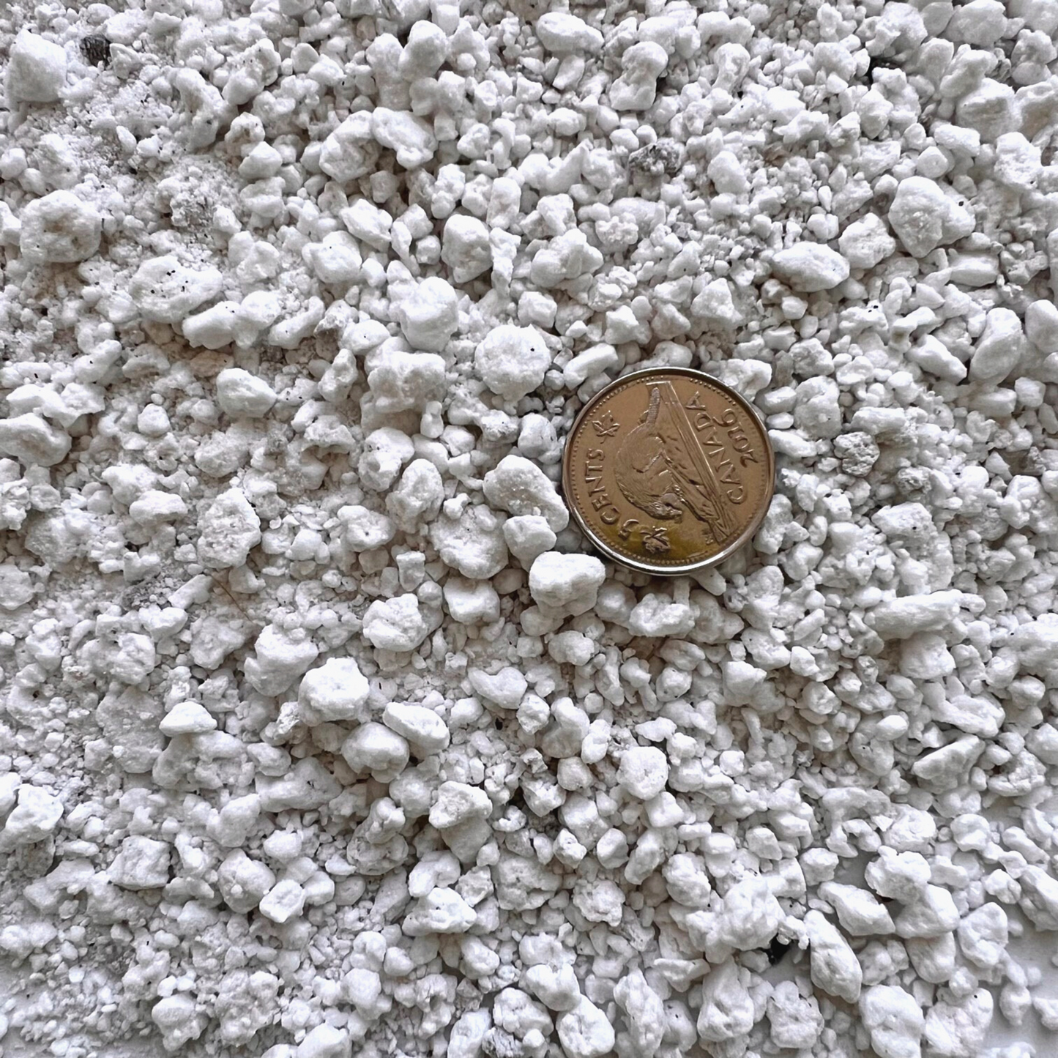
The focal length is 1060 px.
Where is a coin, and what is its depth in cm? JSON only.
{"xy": [668, 471], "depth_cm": 10.7}
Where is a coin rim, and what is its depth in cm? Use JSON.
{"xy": [636, 562], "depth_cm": 10.6}
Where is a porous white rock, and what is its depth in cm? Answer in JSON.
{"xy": [173, 288], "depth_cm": 10.6}
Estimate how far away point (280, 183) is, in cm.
10.8
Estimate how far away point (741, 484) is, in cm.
10.6
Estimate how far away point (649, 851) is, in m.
0.10
